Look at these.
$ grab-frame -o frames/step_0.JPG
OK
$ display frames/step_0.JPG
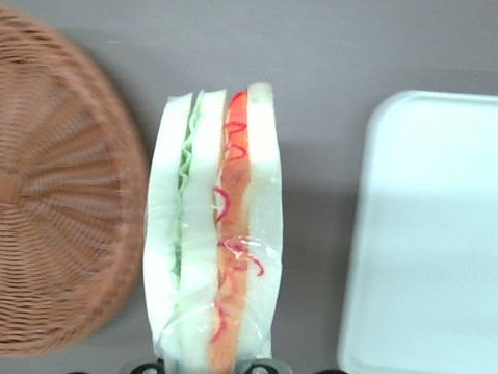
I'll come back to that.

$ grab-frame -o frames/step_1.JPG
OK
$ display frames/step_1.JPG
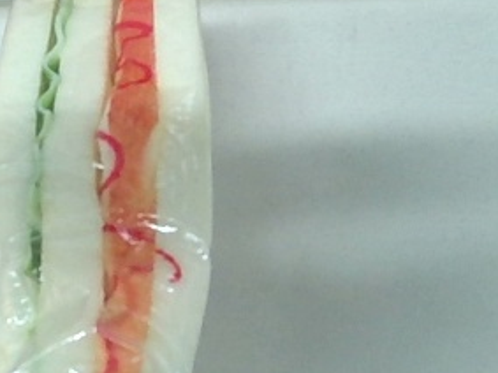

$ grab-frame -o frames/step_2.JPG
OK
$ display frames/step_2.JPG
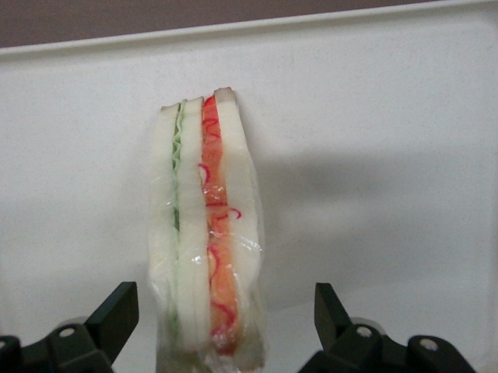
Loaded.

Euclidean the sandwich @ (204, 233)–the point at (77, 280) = 13.9 centimeters
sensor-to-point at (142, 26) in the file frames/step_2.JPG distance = 17.9 centimeters
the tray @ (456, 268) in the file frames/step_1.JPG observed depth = 29.7 centimeters
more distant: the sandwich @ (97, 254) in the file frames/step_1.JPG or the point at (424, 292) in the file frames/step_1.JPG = the point at (424, 292) in the file frames/step_1.JPG
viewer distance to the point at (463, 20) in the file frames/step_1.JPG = 27.8 centimeters
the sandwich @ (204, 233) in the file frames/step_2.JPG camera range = 12.7 centimeters
